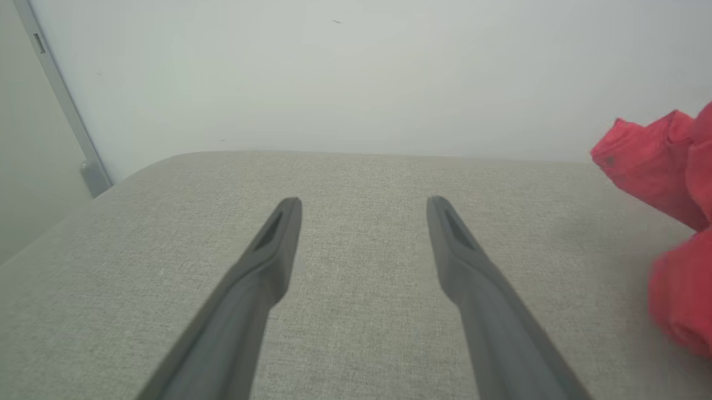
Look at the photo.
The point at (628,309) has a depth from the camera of 212 mm.
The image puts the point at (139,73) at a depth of 646 mm.
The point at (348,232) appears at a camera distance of 298 mm.
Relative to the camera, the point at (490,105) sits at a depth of 569 mm.
